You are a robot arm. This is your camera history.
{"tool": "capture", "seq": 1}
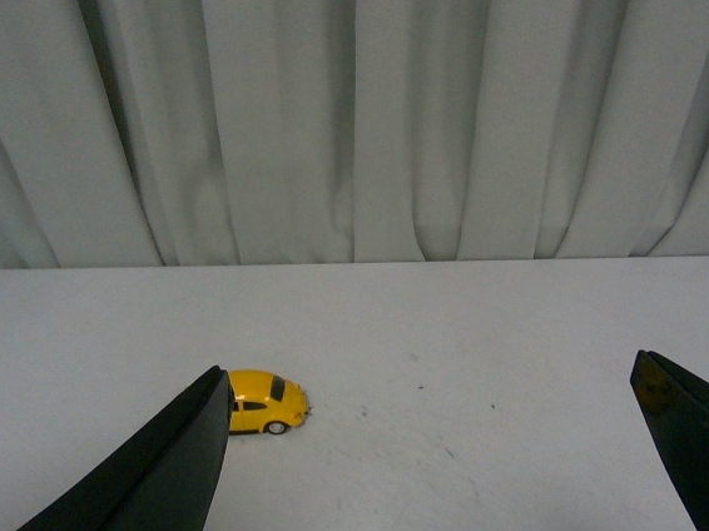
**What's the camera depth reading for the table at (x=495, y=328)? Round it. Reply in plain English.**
In camera coordinates, the table at (x=495, y=328) has a depth of 52 centimetres.

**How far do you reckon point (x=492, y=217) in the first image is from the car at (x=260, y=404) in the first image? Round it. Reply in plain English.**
The car at (x=260, y=404) in the first image lies at a distance from point (x=492, y=217) in the first image of about 31 centimetres.

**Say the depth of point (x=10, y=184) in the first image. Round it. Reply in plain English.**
Along the camera's viewing axis, point (x=10, y=184) in the first image is 51 centimetres out.

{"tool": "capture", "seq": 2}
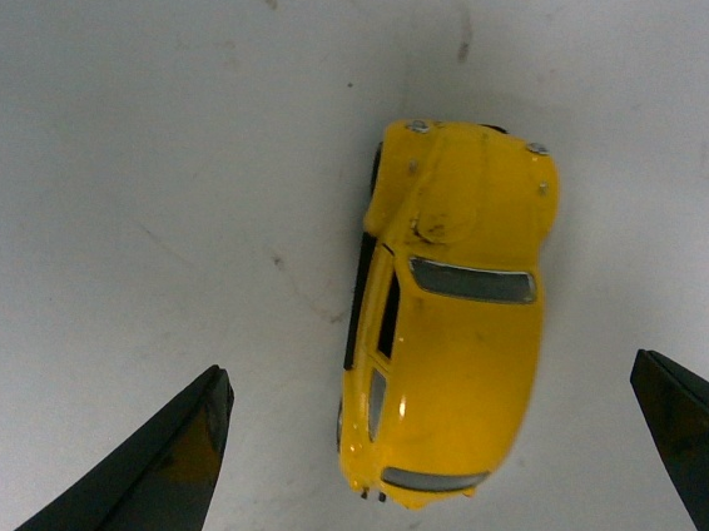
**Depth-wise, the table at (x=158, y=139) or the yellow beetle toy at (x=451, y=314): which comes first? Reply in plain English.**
Comparing the table at (x=158, y=139) and the yellow beetle toy at (x=451, y=314), the smaller distance from the camera belongs to the yellow beetle toy.

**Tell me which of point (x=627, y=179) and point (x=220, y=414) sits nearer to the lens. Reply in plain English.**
Of point (x=627, y=179) and point (x=220, y=414), the one in front from the camera's view is point (x=220, y=414).

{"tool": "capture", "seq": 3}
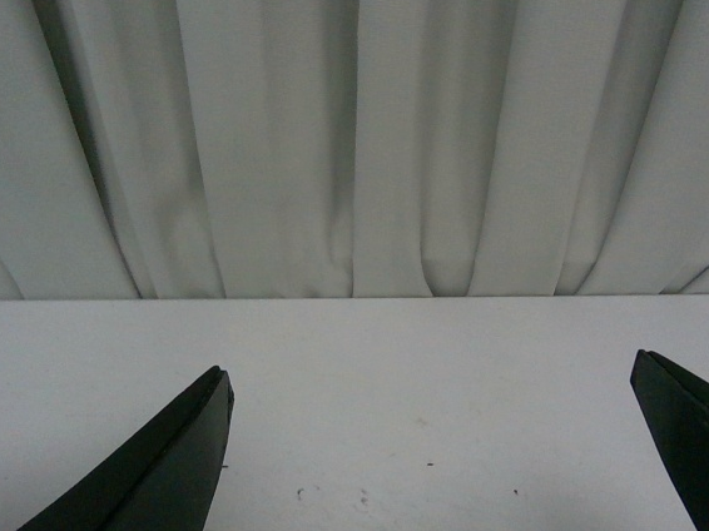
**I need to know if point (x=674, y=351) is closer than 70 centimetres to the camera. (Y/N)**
Y

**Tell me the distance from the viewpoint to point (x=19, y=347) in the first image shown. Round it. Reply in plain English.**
The z-distance from the camera to point (x=19, y=347) in the first image shown is 52 centimetres.

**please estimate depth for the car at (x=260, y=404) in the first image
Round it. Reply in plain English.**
Measured from the camera, the car at (x=260, y=404) in the first image is 36 centimetres away.

